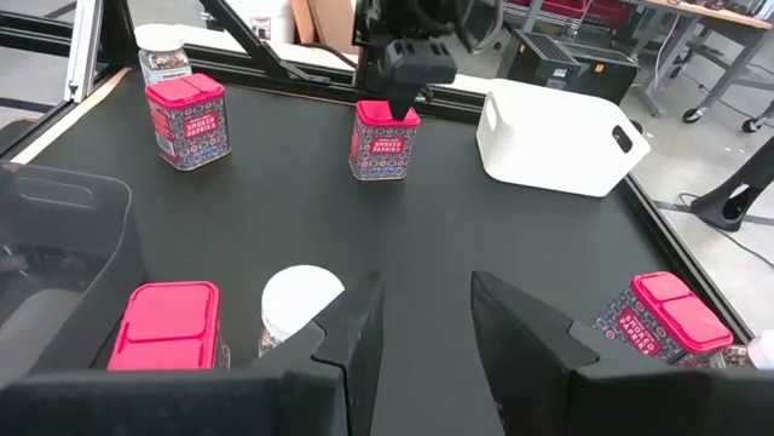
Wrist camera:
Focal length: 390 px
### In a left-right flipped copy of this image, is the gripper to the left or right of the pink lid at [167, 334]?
Left.

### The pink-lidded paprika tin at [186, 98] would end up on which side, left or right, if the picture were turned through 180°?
Right.

